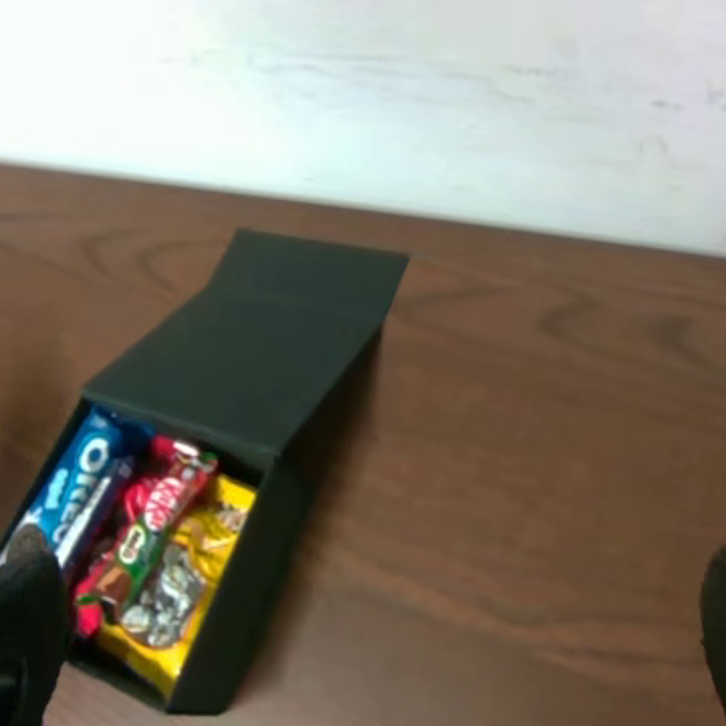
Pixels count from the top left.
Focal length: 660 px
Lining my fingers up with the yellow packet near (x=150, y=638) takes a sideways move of 16.2 cm left.
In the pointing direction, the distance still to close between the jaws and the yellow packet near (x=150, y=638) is 26.7 cm.
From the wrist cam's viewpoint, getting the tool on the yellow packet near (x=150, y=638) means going down.
